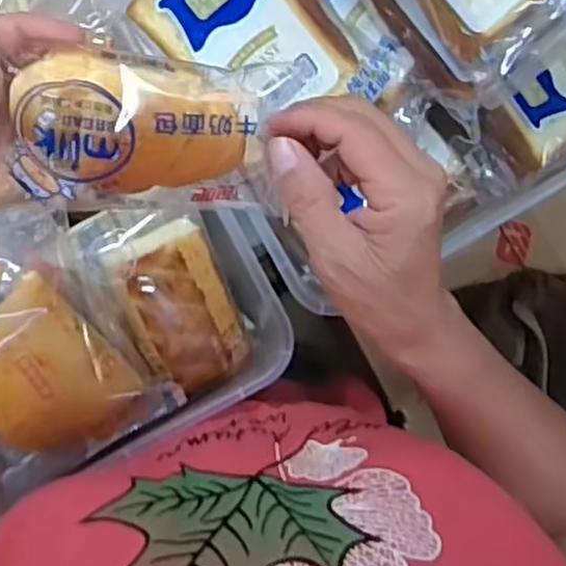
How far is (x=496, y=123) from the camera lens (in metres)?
0.42

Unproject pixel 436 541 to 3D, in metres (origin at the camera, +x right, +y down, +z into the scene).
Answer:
(0.058, 0.097, 0.286)

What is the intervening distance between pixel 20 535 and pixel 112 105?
0.576 ft

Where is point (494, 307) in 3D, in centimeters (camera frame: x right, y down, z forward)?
(13.8, 1.6, 47.7)

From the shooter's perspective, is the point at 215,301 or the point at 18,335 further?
the point at 215,301

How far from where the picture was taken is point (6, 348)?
379 mm

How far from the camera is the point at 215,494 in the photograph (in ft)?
1.06

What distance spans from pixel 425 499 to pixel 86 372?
17.9cm

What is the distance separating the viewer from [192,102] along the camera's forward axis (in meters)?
0.27

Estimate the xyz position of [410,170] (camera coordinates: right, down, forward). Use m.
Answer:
(0.048, -0.042, 0.272)

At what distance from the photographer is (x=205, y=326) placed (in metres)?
0.42

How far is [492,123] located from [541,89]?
0.03 metres

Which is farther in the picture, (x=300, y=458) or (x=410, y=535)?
(x=300, y=458)

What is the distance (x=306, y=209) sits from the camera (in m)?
0.28

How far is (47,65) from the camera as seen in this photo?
257 millimetres

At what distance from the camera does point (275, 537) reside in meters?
0.29

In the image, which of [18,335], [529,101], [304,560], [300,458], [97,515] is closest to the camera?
[304,560]

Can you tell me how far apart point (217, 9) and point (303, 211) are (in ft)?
0.48

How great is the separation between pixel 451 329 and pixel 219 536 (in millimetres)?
125

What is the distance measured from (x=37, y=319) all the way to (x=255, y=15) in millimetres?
190

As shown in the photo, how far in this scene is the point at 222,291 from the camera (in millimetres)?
422

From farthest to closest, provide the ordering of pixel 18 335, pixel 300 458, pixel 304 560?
pixel 18 335, pixel 300 458, pixel 304 560

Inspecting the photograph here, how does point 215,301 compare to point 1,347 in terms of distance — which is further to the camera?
point 215,301
